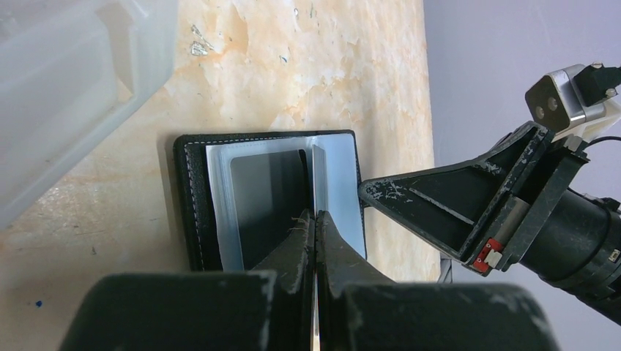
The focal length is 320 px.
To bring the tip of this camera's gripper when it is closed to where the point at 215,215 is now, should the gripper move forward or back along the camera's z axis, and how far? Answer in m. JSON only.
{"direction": "back", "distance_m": 0.029}

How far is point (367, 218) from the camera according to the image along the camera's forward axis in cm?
26.7

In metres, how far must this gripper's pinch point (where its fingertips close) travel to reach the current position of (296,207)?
0.02

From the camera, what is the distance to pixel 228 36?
0.14 metres

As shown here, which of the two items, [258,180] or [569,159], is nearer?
[258,180]

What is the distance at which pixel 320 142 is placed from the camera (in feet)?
0.62

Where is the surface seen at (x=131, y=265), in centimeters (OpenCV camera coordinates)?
(-5.9, 2.9, 10.0)

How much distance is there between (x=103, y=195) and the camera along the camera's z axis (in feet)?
0.31

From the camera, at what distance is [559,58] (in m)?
0.46

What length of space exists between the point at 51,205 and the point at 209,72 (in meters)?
0.07

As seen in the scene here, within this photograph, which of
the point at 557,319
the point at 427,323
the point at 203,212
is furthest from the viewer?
the point at 557,319

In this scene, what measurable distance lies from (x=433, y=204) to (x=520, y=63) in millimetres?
415

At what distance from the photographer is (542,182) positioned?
0.605ft

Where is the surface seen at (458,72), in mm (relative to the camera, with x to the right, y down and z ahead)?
(241, -173, 530)

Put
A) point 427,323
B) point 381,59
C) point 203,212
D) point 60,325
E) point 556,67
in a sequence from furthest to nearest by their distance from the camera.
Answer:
point 556,67
point 381,59
point 203,212
point 60,325
point 427,323

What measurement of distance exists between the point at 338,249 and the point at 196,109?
0.08m

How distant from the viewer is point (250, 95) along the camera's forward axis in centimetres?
15.1

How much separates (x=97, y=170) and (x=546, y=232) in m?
0.23

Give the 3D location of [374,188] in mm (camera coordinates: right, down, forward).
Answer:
(42, 9, 224)

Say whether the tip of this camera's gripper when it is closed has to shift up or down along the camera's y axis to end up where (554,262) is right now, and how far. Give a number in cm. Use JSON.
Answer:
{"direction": "down", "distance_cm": 3.4}

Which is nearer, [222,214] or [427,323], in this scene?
[427,323]

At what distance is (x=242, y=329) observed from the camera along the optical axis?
0.03 metres

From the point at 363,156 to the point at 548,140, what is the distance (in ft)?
0.41

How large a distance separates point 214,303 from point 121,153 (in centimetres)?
8.7

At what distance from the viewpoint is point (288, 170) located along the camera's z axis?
160 millimetres

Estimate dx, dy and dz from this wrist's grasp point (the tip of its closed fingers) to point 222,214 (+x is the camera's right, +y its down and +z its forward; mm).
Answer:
(-36, -4, -27)
